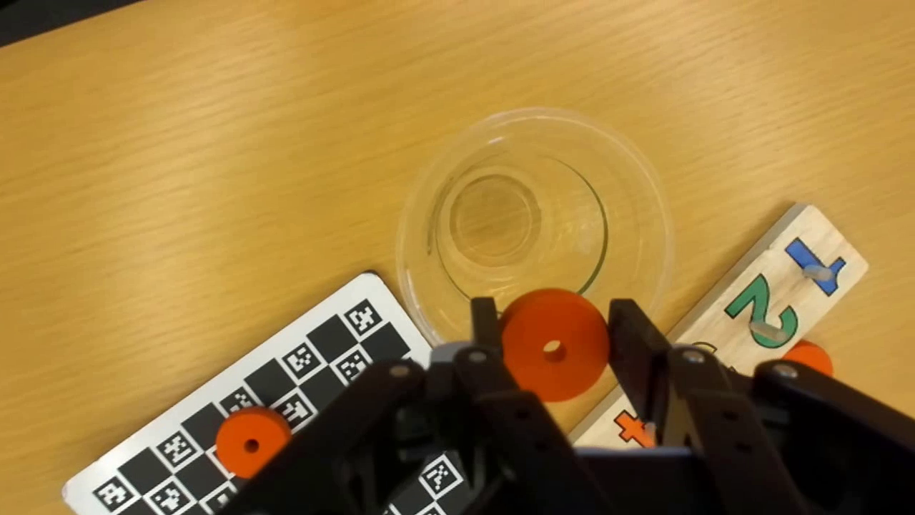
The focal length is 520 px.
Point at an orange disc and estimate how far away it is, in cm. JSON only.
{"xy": [252, 437], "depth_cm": 27.0}
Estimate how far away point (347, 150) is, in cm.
27.1
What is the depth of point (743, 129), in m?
0.282
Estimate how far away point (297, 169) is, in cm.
27.1
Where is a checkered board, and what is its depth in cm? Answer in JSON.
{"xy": [160, 476], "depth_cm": 27.7}
